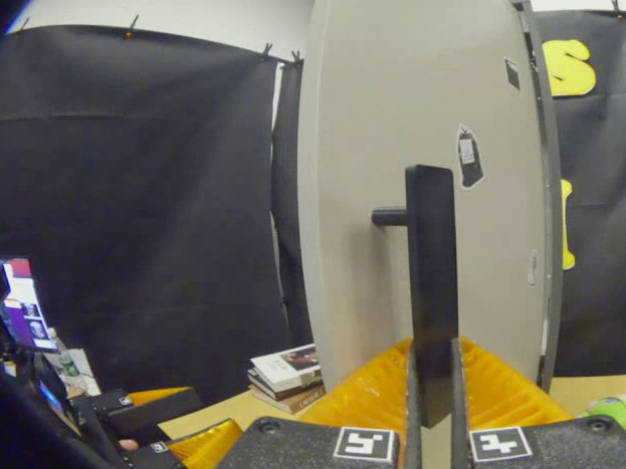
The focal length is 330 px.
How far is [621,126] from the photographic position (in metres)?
0.524

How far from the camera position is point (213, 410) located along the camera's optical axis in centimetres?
68.7

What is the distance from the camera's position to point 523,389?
0.080 metres

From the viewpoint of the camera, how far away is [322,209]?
13.7cm

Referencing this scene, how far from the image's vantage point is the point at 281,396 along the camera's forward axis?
2.373 ft

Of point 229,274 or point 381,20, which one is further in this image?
point 229,274

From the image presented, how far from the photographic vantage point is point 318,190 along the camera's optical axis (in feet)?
0.448

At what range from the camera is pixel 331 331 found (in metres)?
0.136

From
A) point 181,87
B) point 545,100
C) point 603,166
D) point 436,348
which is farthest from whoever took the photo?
point 181,87

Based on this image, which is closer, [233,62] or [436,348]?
[436,348]

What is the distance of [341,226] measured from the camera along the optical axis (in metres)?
0.142

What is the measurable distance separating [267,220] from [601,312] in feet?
3.712

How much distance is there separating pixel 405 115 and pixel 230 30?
5.316 feet

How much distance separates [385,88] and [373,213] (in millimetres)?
81

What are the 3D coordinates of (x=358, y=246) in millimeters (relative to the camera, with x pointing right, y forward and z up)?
(21, 146, -6)

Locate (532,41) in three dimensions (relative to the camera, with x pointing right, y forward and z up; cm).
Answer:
(29.0, 31.0, 33.1)

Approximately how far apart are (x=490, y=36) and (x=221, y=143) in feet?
3.103

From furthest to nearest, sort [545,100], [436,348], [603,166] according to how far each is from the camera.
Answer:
1. [603,166]
2. [545,100]
3. [436,348]

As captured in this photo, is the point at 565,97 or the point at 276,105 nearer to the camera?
the point at 565,97

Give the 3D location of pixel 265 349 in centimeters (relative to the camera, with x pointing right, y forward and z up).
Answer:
(-20.5, 113.0, -47.4)

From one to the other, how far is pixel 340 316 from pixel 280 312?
1.099 m

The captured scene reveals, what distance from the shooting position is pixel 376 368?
12.2cm

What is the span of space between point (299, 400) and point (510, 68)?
867 millimetres
